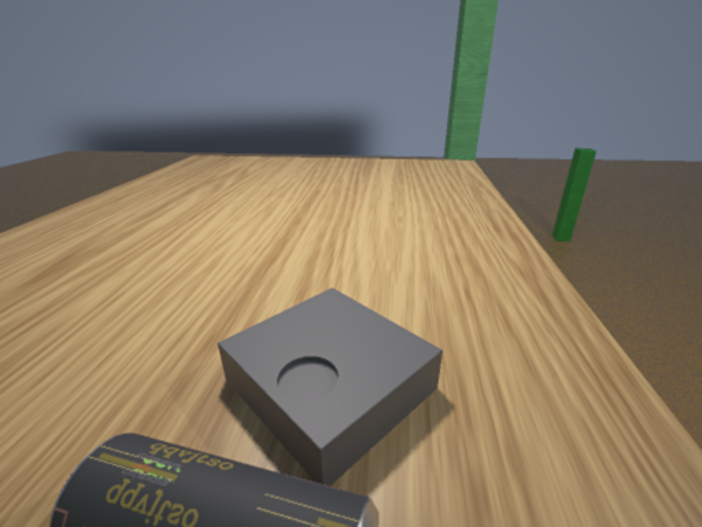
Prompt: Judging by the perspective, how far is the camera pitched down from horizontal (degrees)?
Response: about 28 deg

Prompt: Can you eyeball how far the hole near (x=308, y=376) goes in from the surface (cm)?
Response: about 0.5cm

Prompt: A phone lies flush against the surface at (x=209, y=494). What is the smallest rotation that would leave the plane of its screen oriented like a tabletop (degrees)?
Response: about 1 deg

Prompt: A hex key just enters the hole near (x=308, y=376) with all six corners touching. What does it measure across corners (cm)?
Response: about 3.8cm

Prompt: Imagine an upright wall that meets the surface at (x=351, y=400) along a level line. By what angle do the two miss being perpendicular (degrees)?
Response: about 0 deg

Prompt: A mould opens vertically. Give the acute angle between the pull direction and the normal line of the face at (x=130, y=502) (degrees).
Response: about 23 deg

